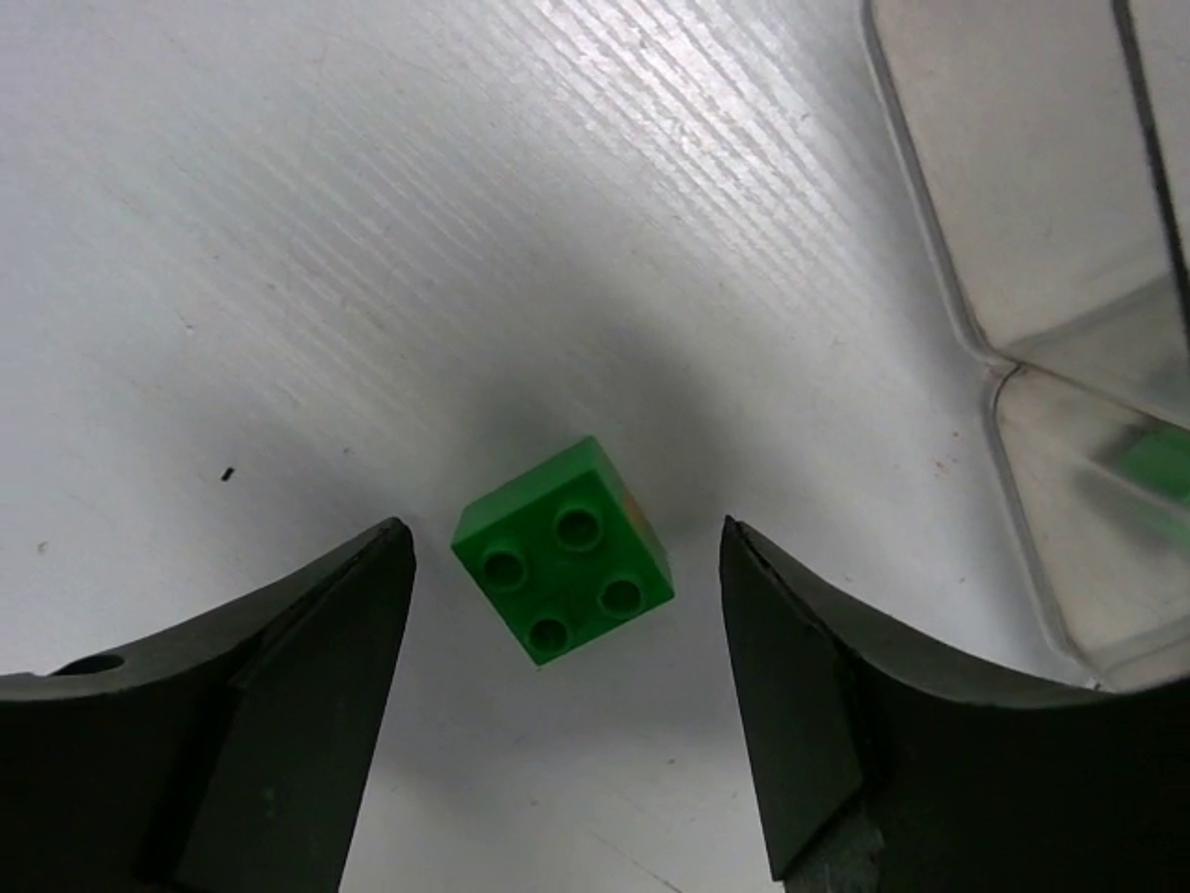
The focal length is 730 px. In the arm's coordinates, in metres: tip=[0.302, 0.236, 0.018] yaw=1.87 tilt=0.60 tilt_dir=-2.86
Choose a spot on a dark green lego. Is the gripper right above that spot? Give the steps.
Dark green lego: pixel (560, 547)
Going straight down, the gripper lands at: (564, 538)
Error right in the image ~ 0.000 m
Error up in the image ~ 0.004 m
Image right, in the arm's axes = (cos(yaw), sin(yaw)) = (cos(1.87), sin(1.87)) = (-0.295, 0.956)
Image up, in the arm's axes = (-sin(yaw), cos(yaw)) = (-0.956, -0.295)
Move = error right * image right + error up * image up = 0.000 * (-0.295, 0.956) + 0.004 * (-0.956, -0.295) = (-0.004, -0.001) m
Goal = tip + move = (0.302, 0.236) + (-0.004, -0.001) = (0.298, 0.235) m
Length of the move = sqrt((-0.004)**2 + (-0.001)**2) = 0.004 m
Lined up (within 0.02 m)? 0.004 < 0.02, so yes
